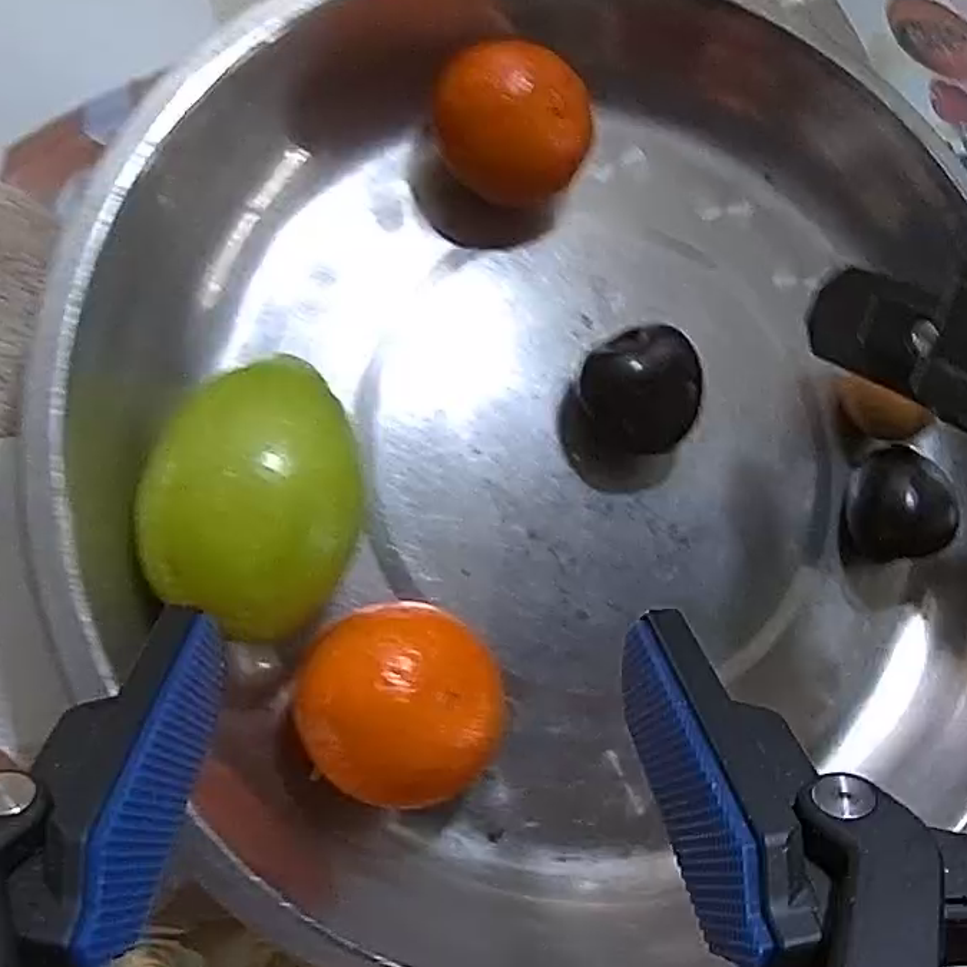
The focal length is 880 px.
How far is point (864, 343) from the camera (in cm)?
14.1
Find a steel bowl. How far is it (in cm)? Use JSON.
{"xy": [274, 207], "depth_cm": 18.2}
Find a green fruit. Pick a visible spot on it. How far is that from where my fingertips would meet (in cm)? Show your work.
Where the fingertips would meet: at (411, 621), depth: about 13.1 cm
Green fruit: at (251, 497), depth: about 13.7 cm
Ahead = object depth - fingertip depth = 13.7 - 13.1 = 0.6 cm
Right of the fingertips: about -2.5 cm
Down from the fingertips: about -1.8 cm
Distance = sqrt(ahead^2 + right^2 + down^2) = sqrt(0.6^2 + (-2.5)^2 + (-1.8)^2) = 3.1 cm
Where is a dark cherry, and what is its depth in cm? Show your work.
Position in the image: (641, 381)
Edge pixels: (639, 327), (639, 454)
Apparent span = 454 - 327 = 127 px
True span: about 2.6 cm
Distance = focal length * true span / apparent span = 880 * 2.6 / 127 = 18.0 cm
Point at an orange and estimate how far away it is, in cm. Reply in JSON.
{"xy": [401, 711], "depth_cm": 13.5}
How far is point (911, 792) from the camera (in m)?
0.156
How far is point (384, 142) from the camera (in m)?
0.194
